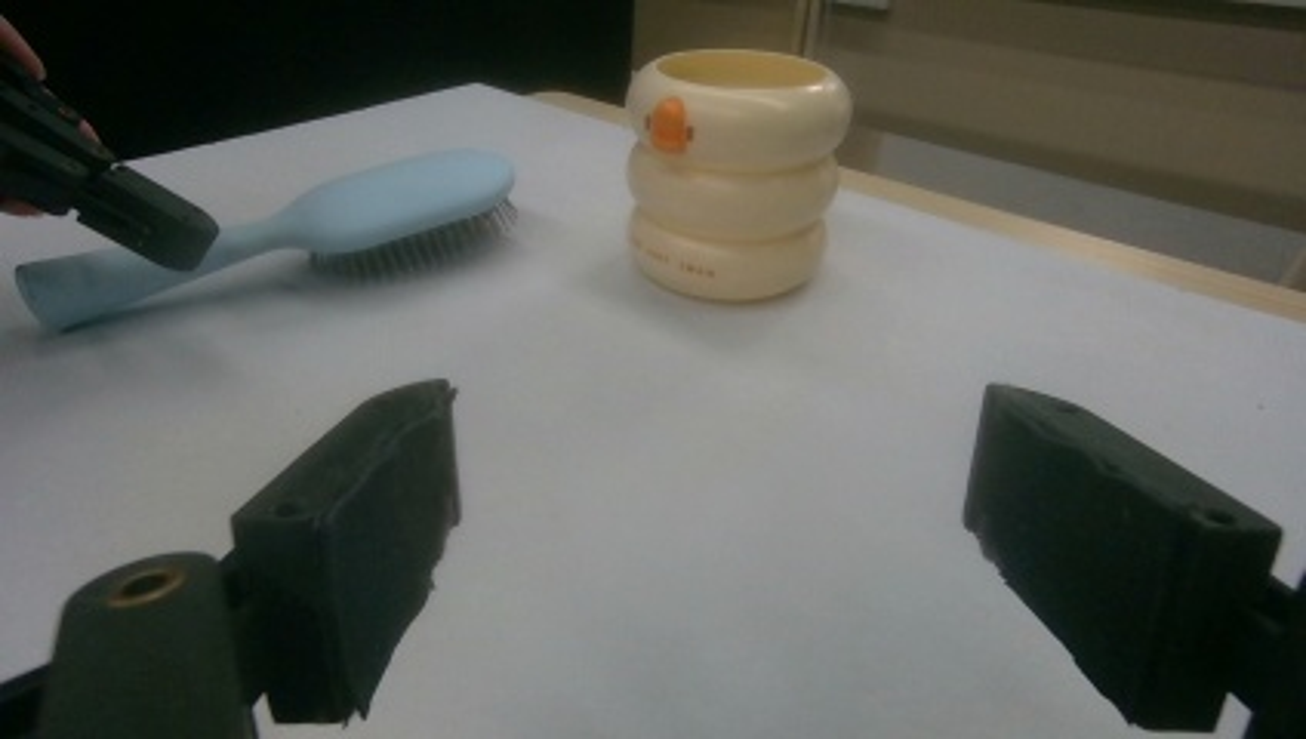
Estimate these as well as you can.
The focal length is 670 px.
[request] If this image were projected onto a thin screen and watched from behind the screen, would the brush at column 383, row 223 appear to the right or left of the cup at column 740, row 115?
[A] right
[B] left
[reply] [A] right
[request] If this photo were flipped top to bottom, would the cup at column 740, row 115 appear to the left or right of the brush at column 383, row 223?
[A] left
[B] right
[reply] [B] right
